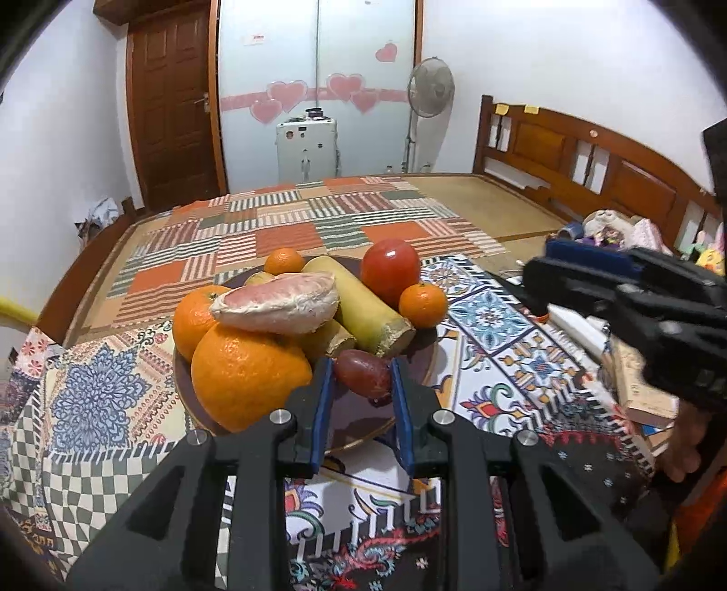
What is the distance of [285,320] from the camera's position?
0.13 metres

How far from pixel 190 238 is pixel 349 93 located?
161.4 cm

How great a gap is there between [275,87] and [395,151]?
3.495 feet

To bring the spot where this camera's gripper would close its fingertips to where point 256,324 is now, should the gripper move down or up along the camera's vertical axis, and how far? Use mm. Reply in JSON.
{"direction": "up", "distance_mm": 21}

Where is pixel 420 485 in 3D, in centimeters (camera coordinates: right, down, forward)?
(3.1, 10.7, 12.7)

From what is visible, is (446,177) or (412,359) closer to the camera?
(412,359)

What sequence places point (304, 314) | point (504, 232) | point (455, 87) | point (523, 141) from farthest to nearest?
point (455, 87) → point (523, 141) → point (504, 232) → point (304, 314)

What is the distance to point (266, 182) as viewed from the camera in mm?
1856

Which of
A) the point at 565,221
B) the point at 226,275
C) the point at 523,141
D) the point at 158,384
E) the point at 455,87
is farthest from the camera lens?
the point at 455,87

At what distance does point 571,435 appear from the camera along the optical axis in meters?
0.14

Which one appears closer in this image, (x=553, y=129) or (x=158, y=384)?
(x=158, y=384)

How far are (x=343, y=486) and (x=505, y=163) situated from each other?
1.62 metres

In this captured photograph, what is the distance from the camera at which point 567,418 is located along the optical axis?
0.15 m

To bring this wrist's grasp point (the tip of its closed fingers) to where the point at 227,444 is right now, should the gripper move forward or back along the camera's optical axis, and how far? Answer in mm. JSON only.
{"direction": "back", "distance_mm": 65}

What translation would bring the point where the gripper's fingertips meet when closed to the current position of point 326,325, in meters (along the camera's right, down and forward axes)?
(-0.022, -0.016, 0.035)

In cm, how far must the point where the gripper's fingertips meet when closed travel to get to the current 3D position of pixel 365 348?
4.2

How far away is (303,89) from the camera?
5.031ft

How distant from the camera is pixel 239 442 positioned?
6.6cm

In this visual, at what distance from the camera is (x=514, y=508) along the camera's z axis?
46 mm

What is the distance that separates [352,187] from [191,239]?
27.07 inches

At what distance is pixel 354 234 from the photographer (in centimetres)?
77.2

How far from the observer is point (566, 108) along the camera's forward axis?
0.81 meters

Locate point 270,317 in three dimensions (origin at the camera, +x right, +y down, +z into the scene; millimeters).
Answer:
(-42, 11, 120)

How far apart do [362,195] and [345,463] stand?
102.8 centimetres

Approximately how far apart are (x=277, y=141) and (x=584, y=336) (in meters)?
1.71

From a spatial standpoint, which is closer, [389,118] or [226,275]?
[226,275]

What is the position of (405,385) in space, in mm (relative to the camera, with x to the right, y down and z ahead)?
(15, 33, 96)
